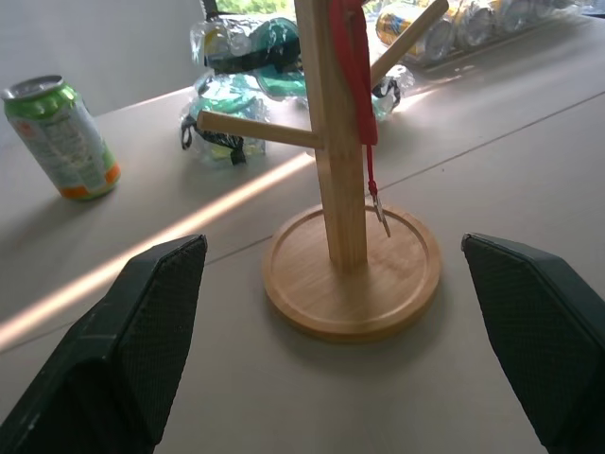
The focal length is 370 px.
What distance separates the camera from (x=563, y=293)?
0.066m

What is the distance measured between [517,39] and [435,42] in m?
0.192

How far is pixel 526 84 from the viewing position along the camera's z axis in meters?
0.467

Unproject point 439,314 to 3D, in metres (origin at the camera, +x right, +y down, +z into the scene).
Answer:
(0.088, 0.055, 0.240)

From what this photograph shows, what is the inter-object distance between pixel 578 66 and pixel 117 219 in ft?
1.959

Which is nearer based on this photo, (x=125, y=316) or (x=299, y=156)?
(x=125, y=316)

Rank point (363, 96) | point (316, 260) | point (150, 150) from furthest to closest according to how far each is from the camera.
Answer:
point (150, 150)
point (316, 260)
point (363, 96)

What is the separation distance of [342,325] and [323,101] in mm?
134

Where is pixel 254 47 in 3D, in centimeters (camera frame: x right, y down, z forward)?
(-4.8, -18.1, 37.0)

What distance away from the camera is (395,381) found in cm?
21.2

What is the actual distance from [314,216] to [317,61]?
163 millimetres

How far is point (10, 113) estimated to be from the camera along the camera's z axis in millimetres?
325

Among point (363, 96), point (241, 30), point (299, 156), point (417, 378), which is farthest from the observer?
point (299, 156)

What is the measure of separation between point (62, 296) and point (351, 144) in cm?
27.5

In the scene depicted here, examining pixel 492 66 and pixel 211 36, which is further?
pixel 492 66

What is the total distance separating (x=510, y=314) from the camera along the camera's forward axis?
3.11 inches

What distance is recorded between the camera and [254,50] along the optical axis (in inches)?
14.59

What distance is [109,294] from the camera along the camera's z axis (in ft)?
0.221

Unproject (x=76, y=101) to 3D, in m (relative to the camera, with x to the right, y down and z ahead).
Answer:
(-0.215, -0.121, 0.349)

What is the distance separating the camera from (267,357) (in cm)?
23.8

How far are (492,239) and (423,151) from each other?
31.7cm

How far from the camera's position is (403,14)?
0.526 meters

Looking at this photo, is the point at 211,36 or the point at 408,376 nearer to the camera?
the point at 408,376
